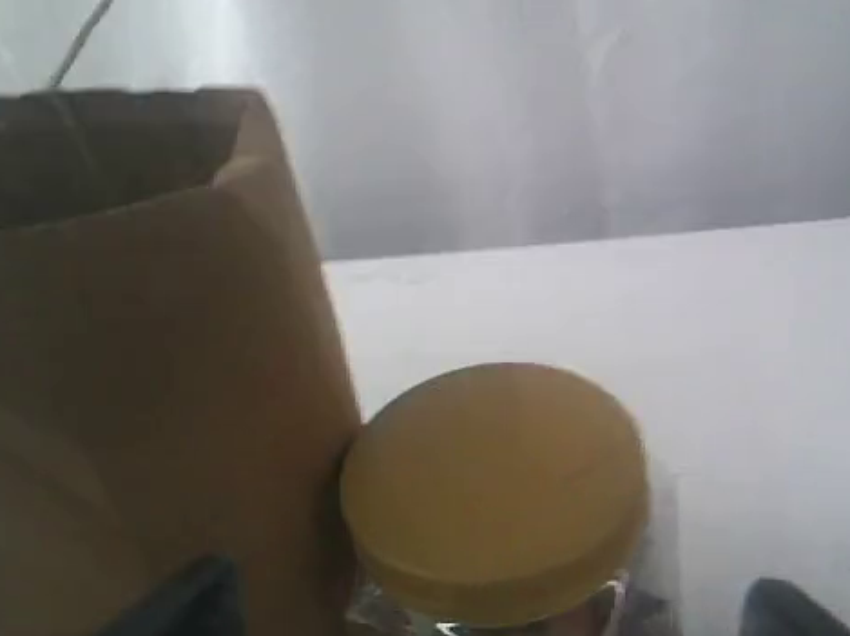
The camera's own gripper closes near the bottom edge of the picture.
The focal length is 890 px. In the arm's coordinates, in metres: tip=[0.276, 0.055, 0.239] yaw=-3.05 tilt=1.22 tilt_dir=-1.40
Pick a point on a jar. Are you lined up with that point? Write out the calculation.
Jar: pixel (501, 490)
Where the gripper would land if it went straight down: below the picture
Offset right in the picture ~ -0.017 m
Offset up in the picture ~ 0.116 m
Picture right, in the arm's axes = (cos(yaw), sin(yaw)) = (cos(-3.05), sin(-3.05)) = (-0.996, -0.091)
Picture up, in the arm's axes = (-sin(yaw), cos(yaw)) = (0.091, -0.996)
Move = offset right * picture right + offset up * picture up = -0.017 * (-0.996, -0.091) + 0.116 * (0.091, -0.996) = (0.027, -0.114) m
Goal = tip + move = (0.276, 0.055) + (0.027, -0.114) = (0.303, -0.059) m
Length of the move = sqrt(0.027**2 + (-0.114)**2) = 0.117 m
Lined up (within 0.02 m)? 0.117 >= 0.02, so no
